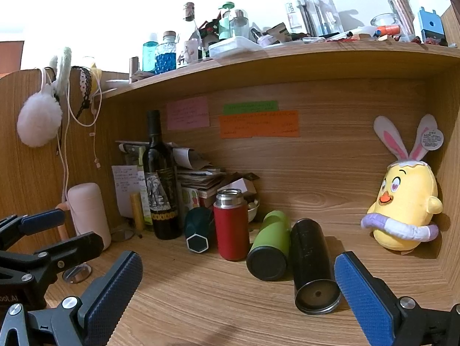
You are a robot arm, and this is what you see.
Input: If you had to point to where the yellow plush chick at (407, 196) isn't, would you point right or left of centre?
Output: left
Input: Were the two exactly the same model, which would appear bigger in this gripper's view, the wine bottle at (158, 160) or the yellow plush chick?
Output: the yellow plush chick
Input: Sweeping upward from the bottom border of the picture, would the green cup be reached before the wine bottle at (158, 160)?
Output: yes
Input: If a fog effect that thickens with distance were added to this image, which of the yellow plush chick or the wine bottle at (158, 160) would look more washed out?
Output: the wine bottle
Input: To put a marker next to the green cup on the side nearest the yellow plush chick, should it go on the left or right of the green cup in the photo?
Output: right
Input: Suppose I flip the picture like a mirror. Where does the green cup land relative to the wine bottle at (158, 160): right or left?
Output: left
